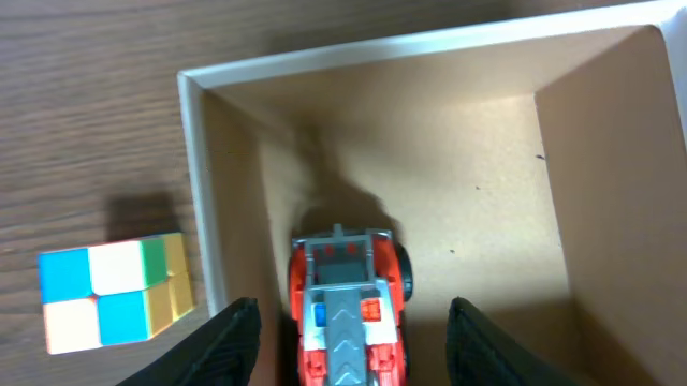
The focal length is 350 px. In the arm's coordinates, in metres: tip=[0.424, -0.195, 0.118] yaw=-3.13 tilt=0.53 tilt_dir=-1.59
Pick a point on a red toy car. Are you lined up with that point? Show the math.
Red toy car: pixel (351, 273)
Going straight down, the gripper lands at: (340, 279)
Error right in the image ≈ 0.005 m
Error up in the image ≈ 0.002 m
Image right, in the arm's axes = (cos(yaw), sin(yaw)) = (cos(-3.13), sin(-3.13)) = (-1.000, -0.012)
Image up, in the arm's axes = (-sin(yaw), cos(yaw)) = (0.012, -1.000)
Move = error right × image right + error up × image up = 0.005 × (-1.000, -0.012) + 0.002 × (0.012, -1.000) = (-0.005, -0.002) m
Target = tip + move = (0.424, -0.195) + (-0.005, -0.002) = (0.419, -0.197) m
Length of the move = √((-0.005)² + (-0.002)²) = 0.005 m
Lined up (within 0.02 m)? 0.005 < 0.02, so yes
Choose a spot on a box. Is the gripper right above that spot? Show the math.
Box: pixel (483, 138)
Going straight down, the gripper lands at: (340, 279)
Error right in the image ≈ 0.091 m
Error up in the image ≈ 0.079 m
Image right, in the arm's axes = (cos(yaw), sin(yaw)) = (cos(-3.13), sin(-3.13)) = (-1.000, -0.012)
Image up, in the arm's axes = (-sin(yaw), cos(yaw)) = (0.012, -1.000)
Move = error right × image right + error up × image up = 0.091 × (-1.000, -0.012) + 0.079 × (0.012, -1.000) = (-0.090, -0.080) m
Target = tip + move = (0.424, -0.195) + (-0.090, -0.080) = (0.334, -0.275) m
Length of the move = √((-0.090)² + (-0.080)²) = 0.120 m
Lined up (within 0.02 m)? 0.120 ≥ 0.02, so no
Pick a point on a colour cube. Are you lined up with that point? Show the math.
Colour cube: pixel (115, 285)
Going straight down, the gripper lands at: (340, 279)
Error right in the image ≈ -0.110 m
Error up in the image ≈ -0.007 m
Image right, in the arm's axes = (cos(yaw), sin(yaw)) = (cos(-3.13), sin(-3.13)) = (-1.000, -0.012)
Image up, in the arm's axes = (-sin(yaw), cos(yaw)) = (0.012, -1.000)
Move = error right × image right + error up × image up = -0.110 × (-1.000, -0.012) + (-0.007) × (0.012, -1.000) = (0.110, 0.008) m
Target = tip + move = (0.424, -0.195) + (0.110, 0.008) = (0.534, -0.187) m
Length of the move = √(0.110² + 0.008²) = 0.110 m
Lined up (within 0.02 m)? 0.110 ≥ 0.02, so no
